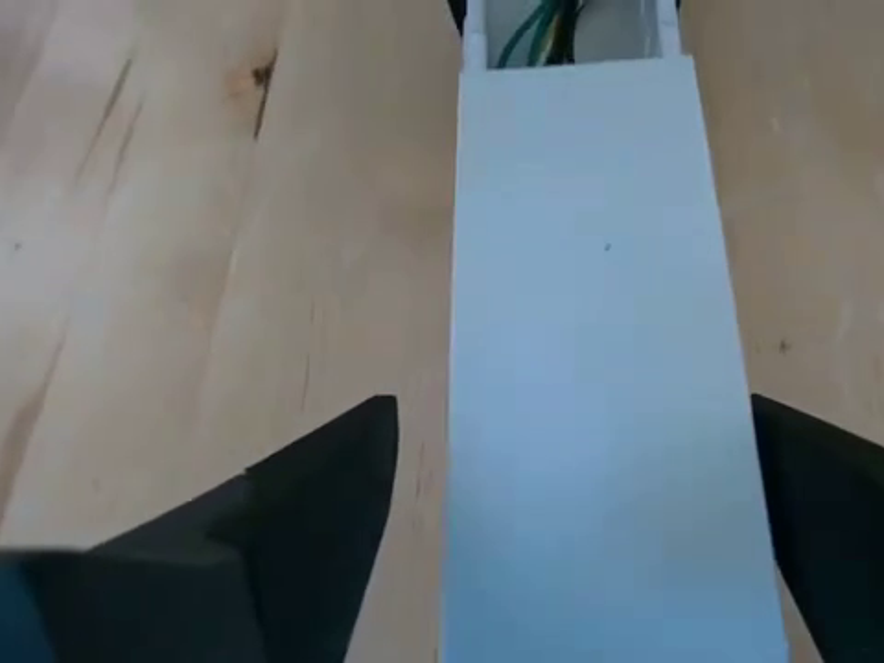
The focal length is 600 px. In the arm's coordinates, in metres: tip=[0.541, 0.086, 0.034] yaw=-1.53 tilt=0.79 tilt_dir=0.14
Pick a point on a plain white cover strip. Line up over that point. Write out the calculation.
Plain white cover strip: at (608, 560)
Where the gripper would land: (571, 435)
Error right in the picture ≈ 0.005 m
Error up in the picture ≈ -0.022 m
Picture right, in the arm's axes = (cos(yaw), sin(yaw)) = (cos(-1.53), sin(-1.53)) = (0.041, -0.999)
Picture up, in the arm's axes = (-sin(yaw), cos(yaw)) = (0.999, 0.041)
Move = error right * picture right + error up * picture up = 0.005 * (0.041, -0.999) + (-0.022) * (0.999, 0.041) = (-0.022, -0.006) m
New position = tip + move = (0.541, 0.086) + (-0.022, -0.006) = (0.519, 0.080) m
Length of the move = sqrt((-0.022)^2 + (-0.006)^2) = 0.023 m
Lined up already (within 0.02 m)? 0.023 >= 0.02, so no
